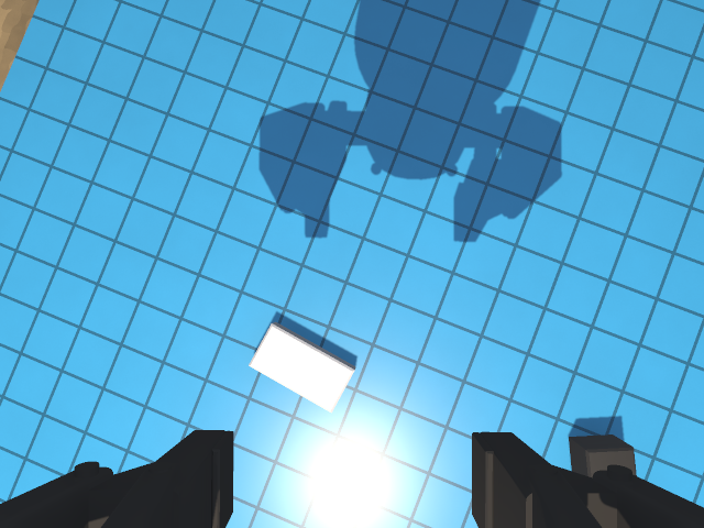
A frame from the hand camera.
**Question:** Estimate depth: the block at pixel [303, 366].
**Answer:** I'd estimate 0.283 m.

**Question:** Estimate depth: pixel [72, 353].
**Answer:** I'd estimate 0.306 m.

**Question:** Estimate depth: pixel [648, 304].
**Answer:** I'd estimate 0.289 m.

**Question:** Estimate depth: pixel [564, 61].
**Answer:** I'd estimate 0.300 m.

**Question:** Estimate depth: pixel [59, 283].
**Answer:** I'd estimate 0.309 m.

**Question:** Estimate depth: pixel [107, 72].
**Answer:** I'd estimate 0.316 m.

